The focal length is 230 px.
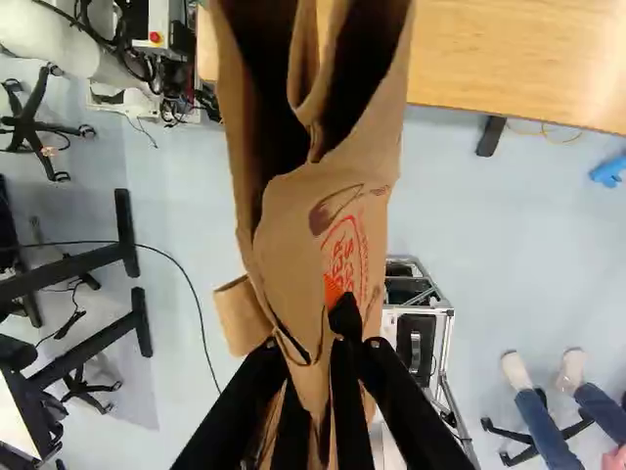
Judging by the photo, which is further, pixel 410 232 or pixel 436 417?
pixel 410 232

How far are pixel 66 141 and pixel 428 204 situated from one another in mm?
2121

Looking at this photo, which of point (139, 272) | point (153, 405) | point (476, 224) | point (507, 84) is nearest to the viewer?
point (507, 84)

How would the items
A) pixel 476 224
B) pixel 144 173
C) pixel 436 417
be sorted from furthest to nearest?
pixel 144 173 > pixel 476 224 > pixel 436 417

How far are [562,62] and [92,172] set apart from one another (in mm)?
2082

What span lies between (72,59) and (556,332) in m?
2.266

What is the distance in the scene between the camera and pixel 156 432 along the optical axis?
202.1 centimetres

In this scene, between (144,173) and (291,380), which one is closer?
(291,380)

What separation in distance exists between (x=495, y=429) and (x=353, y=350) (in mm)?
1980

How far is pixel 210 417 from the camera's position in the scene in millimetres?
90

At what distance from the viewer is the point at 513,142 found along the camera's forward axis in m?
1.041

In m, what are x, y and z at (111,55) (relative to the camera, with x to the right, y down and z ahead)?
(-0.594, -0.533, 0.637)

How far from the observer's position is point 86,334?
179.2 centimetres

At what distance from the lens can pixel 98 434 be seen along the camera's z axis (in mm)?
2216

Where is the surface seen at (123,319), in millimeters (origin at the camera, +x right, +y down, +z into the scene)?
(-1314, 505, 1530)

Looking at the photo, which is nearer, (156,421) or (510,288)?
(510,288)

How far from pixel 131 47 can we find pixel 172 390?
218.1 centimetres

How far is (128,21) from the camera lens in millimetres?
665

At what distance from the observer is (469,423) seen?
148.9cm

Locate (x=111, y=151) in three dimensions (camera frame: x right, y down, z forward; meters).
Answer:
(-1.209, -0.532, 1.324)

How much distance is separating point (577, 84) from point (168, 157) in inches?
62.71

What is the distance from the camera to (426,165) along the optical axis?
111.4 cm

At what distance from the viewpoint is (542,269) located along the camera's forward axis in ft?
3.843
